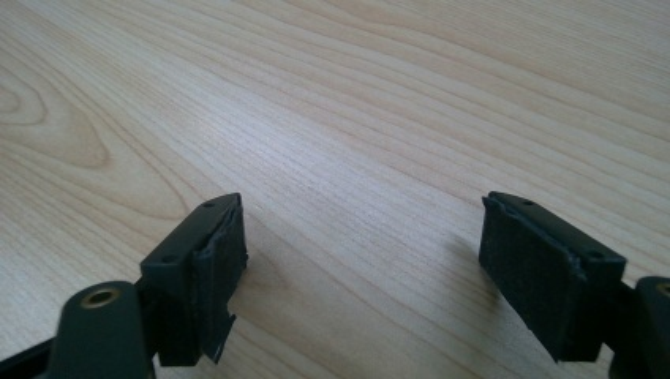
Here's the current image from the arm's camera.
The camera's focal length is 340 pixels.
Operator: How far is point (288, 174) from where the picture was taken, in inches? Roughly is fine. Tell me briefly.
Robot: Point (288, 174) has a depth from the camera of 5 inches.
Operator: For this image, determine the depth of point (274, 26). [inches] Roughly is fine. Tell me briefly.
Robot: Point (274, 26) lies at roughly 6 inches from the camera.
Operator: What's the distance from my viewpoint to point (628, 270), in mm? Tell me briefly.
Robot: From the viewpoint of this photo, point (628, 270) is 107 millimeters away.
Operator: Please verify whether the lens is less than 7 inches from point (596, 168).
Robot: yep
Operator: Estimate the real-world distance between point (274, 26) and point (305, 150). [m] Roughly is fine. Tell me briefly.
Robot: The 3D distance between point (274, 26) and point (305, 150) comes to 0.08 meters.
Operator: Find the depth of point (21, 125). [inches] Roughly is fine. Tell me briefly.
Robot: Relative to the camera, point (21, 125) sits at a depth of 5 inches.
